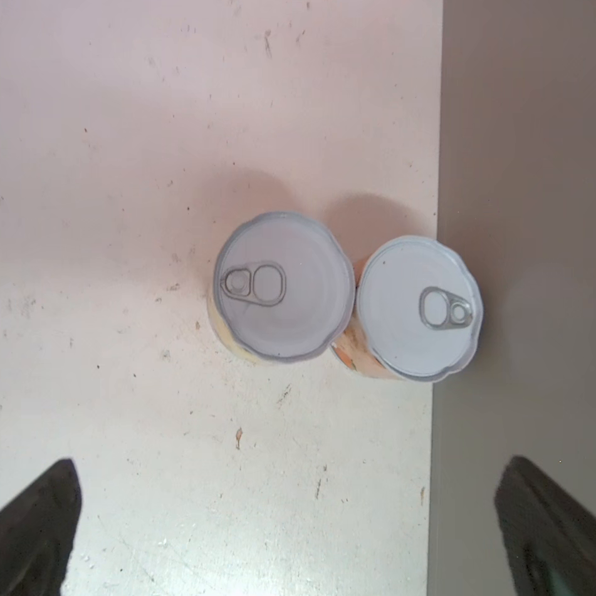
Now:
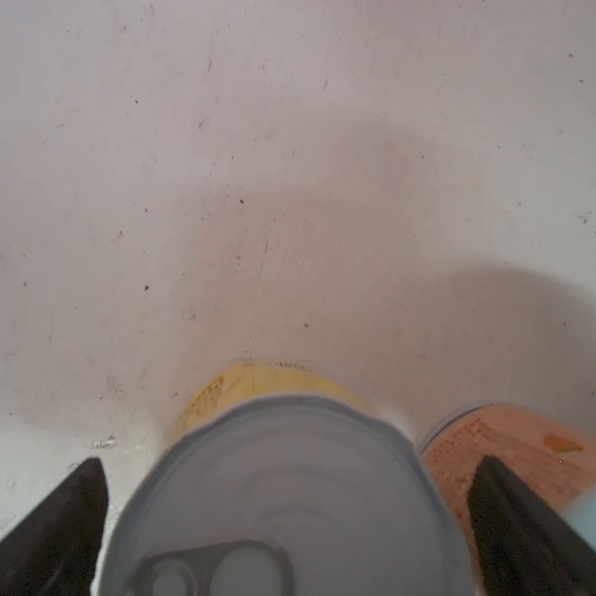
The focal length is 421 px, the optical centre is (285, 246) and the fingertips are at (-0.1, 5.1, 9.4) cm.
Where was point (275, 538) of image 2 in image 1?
[277, 262]
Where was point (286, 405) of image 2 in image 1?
[274, 216]
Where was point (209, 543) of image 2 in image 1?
[251, 265]
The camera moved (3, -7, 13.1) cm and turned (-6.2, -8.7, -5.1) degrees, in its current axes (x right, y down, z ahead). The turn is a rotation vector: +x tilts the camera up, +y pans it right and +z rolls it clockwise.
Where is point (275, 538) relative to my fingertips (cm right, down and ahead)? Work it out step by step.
In image 1: (277, 262)
Lens distortion: small
With the camera's turn undone = (277, 262) rotated by (6.2, 8.7, 5.1) degrees = (342, 218)
Shift in y = 218 - 538 = -320 px
Pixels from centre = 218 - 246 = -28 px
Depth = (focal length * move down - pixels from centre * move ahead) / shift = (421 * (-7) - (-28) * 13.1) / (-320) = (-2947 - (-366.8)) / (-320) = -2580.2 / (-320) = 8.1 cm
Right of the camera ≈ -0.2 cm
Down from the camera ≈ 5.2 cm
Offset = (right, down, depth) - fingertips = (-0.2, 5.2, 8.1) - (-0.1, 5.1, 9.4) = (-0.1, 0.1, -1.3) cm
Between the fingers? yes
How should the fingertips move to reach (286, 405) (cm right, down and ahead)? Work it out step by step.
In image 1: (274, 216)
Lens distortion: small
With the camera's turn undone = (274, 216) rotated by (6.2, 8.7, 5.1) degrees = (343, 171)
Shift in y = 171 - 405 = -234 px
Pixels from centre = 171 - 246 = -75 px
Depth = (focal length * move down - pixels from centre * move ahead) / shift = (421 * (-7) - (-75) * 13.1) / (-234) = (-2947 - (-982.5)) / (-234) = -1964.5 / (-234) = 8.4 cm
Right of the camera ≈ 0.0 cm
Down from the camera ≈ 3.0 cm
Offset = (right, down, depth) - fingertips = (0.0, 3.0, 8.4) - (-0.1, 5.1, 9.4) = (0.1, -2.1, -1.0) cm
Between the fingers? no
